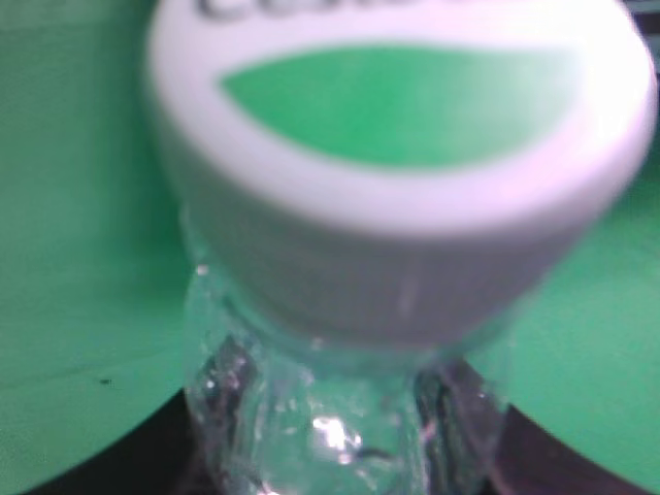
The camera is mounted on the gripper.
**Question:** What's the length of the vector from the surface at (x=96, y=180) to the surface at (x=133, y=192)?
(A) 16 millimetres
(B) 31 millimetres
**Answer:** B

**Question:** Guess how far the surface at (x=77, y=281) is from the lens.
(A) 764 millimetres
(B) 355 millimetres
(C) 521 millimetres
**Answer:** B

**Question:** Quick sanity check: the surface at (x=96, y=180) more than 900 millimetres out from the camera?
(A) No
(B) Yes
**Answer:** A

